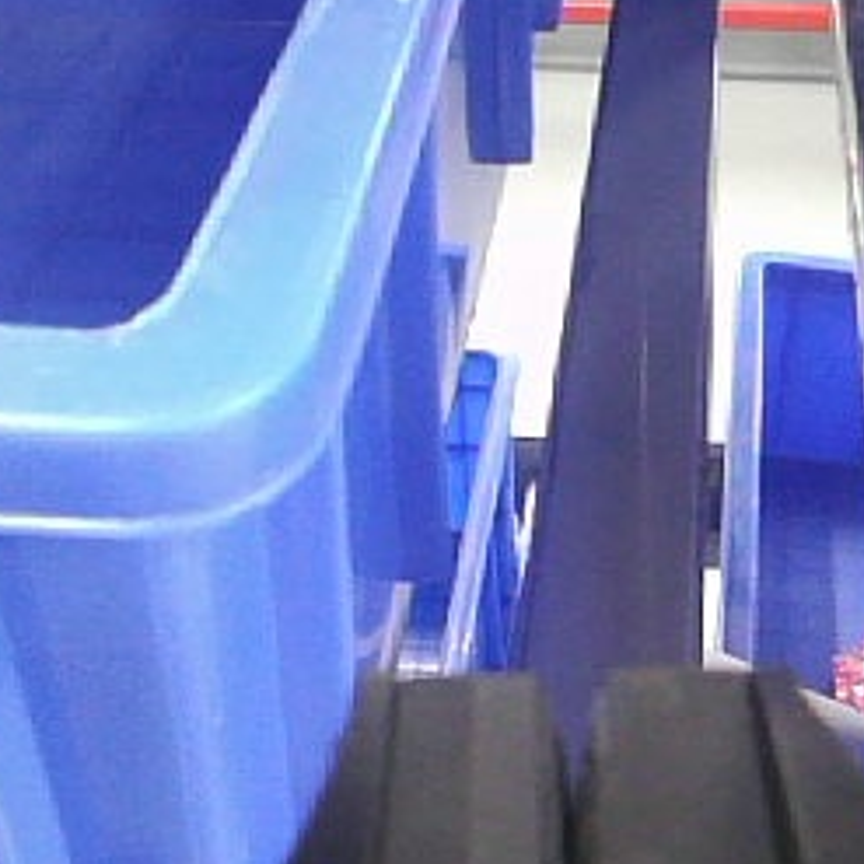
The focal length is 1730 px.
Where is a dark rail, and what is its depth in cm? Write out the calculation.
Location: (634, 278)
Edge pixels: (560, 333), (707, 337)
Size in the image = sqrt((707 - 560)**2 + (337 - 333)**2) = 147 px
Real size ~ 3.8 cm
Distance = focal length * real size / size in the image = 1730 * 3.8 / 147 = 44.7 cm
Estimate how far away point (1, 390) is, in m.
0.167
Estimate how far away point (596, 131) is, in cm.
54.4
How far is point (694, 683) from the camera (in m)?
0.110
